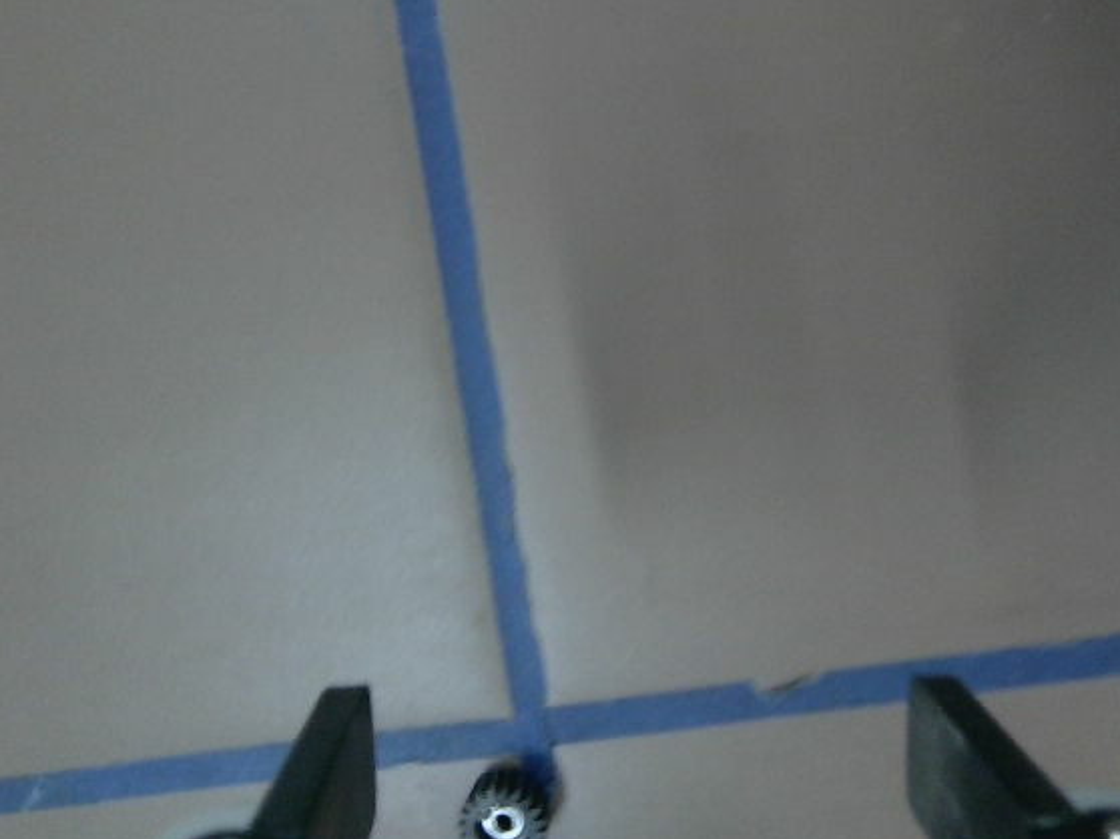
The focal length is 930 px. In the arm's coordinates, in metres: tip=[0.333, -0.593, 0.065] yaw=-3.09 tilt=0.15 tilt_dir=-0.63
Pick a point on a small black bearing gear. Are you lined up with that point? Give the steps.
Small black bearing gear: pixel (506, 809)
Going straight down, the gripper lands at: (649, 603)
Offset right in the picture ≈ -0.037 m
Offset up in the picture ≈ -0.052 m
Picture right, in the arm's axes = (cos(yaw), sin(yaw)) = (cos(-3.09), sin(-3.09)) = (-0.999, -0.052)
Picture up, in the arm's axes = (-sin(yaw), cos(yaw)) = (0.052, -0.999)
Move = offset right * picture right + offset up * picture up = -0.037 * (-0.999, -0.052) + (-0.052) * (0.052, -0.999) = (0.034, 0.054) m
Target = tip + move = (0.333, -0.593) + (0.034, 0.054) = (0.367, -0.539) m
Length of the move = sqrt(0.034^2 + 0.054^2) = 0.064 m
Lined up (within 0.02 m)? 0.064 >= 0.02, so no
